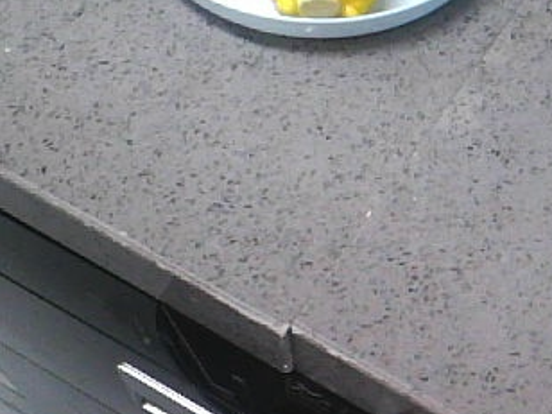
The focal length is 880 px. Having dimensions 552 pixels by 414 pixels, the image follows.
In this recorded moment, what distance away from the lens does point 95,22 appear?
408 mm

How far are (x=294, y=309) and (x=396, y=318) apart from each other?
38mm

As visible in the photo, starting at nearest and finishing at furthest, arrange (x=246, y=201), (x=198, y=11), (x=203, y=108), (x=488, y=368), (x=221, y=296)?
(x=488, y=368) < (x=221, y=296) < (x=246, y=201) < (x=203, y=108) < (x=198, y=11)

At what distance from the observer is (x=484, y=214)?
0.34 meters

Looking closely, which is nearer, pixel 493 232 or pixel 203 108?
pixel 493 232

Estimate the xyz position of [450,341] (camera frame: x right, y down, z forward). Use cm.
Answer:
(6.3, 4.9, 31.5)

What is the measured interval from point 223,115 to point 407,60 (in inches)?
3.35

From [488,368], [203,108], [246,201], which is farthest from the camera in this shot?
[203,108]

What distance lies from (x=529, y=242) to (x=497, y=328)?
40 mm

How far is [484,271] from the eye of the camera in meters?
0.33

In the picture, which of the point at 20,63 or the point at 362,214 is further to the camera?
the point at 20,63

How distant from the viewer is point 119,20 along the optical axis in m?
0.41

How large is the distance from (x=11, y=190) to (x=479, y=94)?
0.20 m

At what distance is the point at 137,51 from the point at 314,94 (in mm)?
81

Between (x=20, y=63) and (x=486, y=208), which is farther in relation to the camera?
(x=20, y=63)

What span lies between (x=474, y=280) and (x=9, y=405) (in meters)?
1.00

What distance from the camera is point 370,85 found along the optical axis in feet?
1.25

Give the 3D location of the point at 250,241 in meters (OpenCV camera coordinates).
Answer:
(-0.010, 0.013, 0.342)

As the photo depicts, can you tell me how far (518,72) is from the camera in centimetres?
38.1

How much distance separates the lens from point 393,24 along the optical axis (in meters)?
0.39

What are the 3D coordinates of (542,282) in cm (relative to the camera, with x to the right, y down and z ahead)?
(10.1, 2.8, 32.6)

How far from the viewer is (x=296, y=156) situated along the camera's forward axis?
0.36m

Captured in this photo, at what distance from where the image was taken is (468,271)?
0.33m
